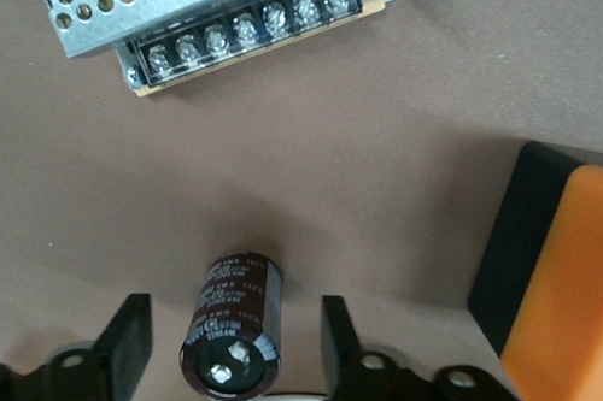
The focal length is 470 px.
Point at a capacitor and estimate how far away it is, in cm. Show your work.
Position in the image: (229, 352)
Opposite edges: (194, 313), (280, 343)
Size in pixels = √((280 − 194)² + (343 − 313)²) = 91 px
Real size ≈ 2.8 cm
Depth = focal length × real size / size in pixels = 470 × 2.8 / 91 = 14.5 cm
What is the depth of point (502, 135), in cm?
16.0
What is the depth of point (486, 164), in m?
0.163
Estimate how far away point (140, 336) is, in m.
0.147
